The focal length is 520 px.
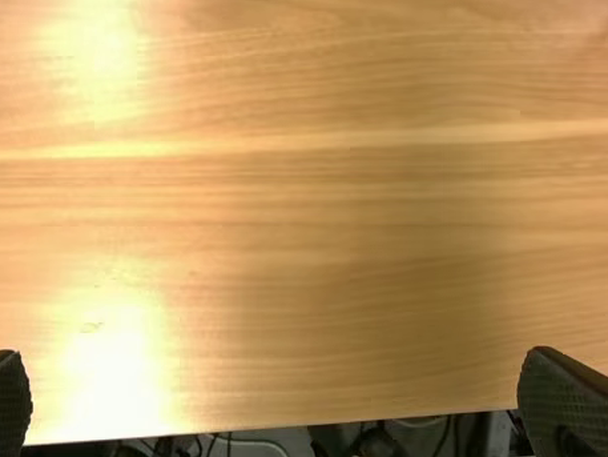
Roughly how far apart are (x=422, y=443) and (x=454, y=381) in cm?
4.5

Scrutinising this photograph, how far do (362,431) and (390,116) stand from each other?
0.21 m

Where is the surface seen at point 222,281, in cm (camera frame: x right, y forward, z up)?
(-5.1, 32.7, -3.3)

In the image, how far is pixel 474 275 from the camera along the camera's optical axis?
348mm

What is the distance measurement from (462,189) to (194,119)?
0.18 metres

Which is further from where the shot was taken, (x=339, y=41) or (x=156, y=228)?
(x=339, y=41)

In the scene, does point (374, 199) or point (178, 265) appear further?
point (374, 199)

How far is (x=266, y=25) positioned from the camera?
35.0 cm

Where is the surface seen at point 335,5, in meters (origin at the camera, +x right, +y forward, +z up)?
(0.022, 0.358, 0.155)

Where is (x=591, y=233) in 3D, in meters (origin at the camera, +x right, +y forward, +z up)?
(0.193, 0.362, -0.003)

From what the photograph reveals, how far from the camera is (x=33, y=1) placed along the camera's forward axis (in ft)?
1.08

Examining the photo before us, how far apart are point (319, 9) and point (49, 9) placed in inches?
7.24

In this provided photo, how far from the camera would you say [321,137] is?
34.6 centimetres

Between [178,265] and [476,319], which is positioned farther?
[476,319]

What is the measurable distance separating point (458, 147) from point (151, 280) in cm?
22.1

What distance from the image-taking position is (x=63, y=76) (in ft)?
1.07

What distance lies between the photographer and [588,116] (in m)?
0.37

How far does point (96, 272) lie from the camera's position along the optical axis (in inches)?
12.50

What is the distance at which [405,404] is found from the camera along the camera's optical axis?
0.33 m

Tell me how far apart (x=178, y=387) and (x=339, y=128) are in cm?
19.4

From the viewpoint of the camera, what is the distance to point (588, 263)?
14.15 inches
